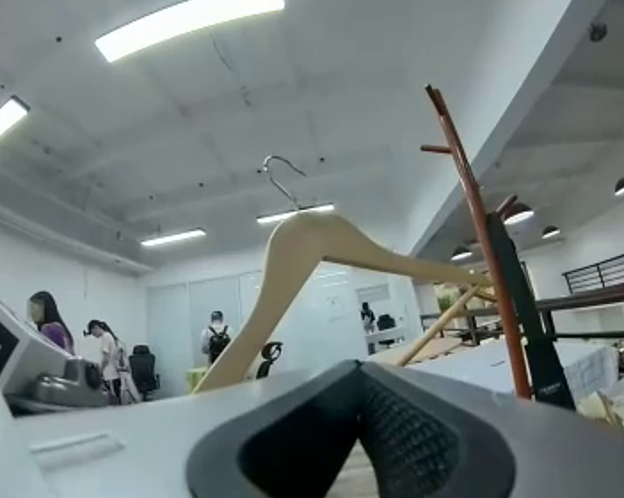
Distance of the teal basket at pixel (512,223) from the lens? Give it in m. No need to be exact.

not found

Less than 4 metres between the lens and the spot at (210,98)? Yes or no?

yes

